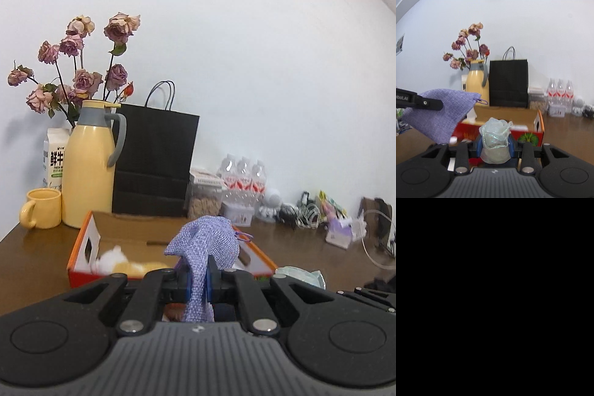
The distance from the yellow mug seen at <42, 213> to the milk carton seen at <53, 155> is 165 mm.
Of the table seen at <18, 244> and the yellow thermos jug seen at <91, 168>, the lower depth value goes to the table.
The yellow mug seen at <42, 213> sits 452 mm from the camera.
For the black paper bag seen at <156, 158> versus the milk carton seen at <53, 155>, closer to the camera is the milk carton.
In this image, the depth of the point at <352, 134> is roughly 950 mm.
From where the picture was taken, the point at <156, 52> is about 664 mm away.
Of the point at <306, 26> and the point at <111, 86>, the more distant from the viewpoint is the point at <306, 26>.
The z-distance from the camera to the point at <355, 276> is 508 mm.
